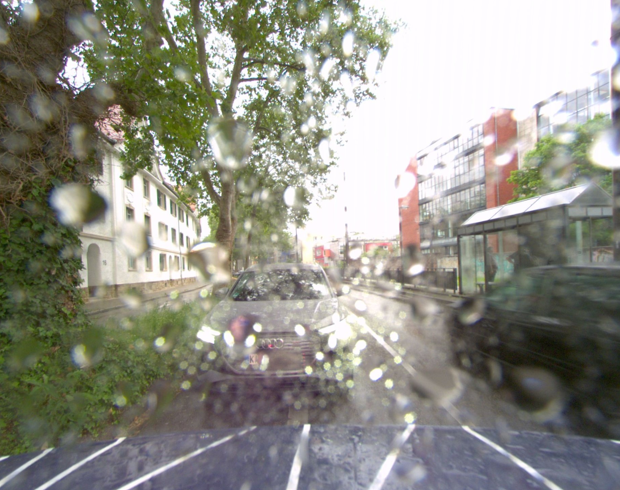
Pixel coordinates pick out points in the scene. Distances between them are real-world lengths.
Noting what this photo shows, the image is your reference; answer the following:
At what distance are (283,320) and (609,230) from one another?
30600mm

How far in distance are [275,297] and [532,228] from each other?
783 centimetres

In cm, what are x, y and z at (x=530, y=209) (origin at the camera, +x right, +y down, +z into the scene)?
(648, -101, 930)

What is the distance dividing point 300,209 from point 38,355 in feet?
53.9

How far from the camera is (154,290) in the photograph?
2560cm

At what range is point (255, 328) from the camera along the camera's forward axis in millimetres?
3414

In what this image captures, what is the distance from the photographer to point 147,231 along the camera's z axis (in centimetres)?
2564

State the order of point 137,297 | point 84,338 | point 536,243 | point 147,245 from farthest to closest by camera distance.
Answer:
point 147,245 > point 137,297 > point 536,243 > point 84,338

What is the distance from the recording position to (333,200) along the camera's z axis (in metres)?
18.5

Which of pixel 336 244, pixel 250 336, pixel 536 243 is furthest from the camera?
pixel 336 244

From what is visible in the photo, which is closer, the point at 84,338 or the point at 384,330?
the point at 84,338

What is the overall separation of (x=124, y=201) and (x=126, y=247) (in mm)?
3160

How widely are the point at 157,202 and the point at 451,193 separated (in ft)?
112

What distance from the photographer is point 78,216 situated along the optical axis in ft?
12.6

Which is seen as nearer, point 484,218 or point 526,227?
point 526,227

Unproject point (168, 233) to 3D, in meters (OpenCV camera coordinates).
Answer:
(-14.33, -1.11, 31.19)

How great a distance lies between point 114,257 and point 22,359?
1984 centimetres

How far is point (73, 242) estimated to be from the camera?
3673 mm

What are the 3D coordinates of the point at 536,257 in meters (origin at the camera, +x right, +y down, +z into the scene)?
(6.20, 0.36, 8.52)

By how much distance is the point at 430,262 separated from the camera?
104 feet

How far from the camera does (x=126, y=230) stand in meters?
21.5

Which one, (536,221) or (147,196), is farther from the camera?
(147,196)

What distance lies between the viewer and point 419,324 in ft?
27.0
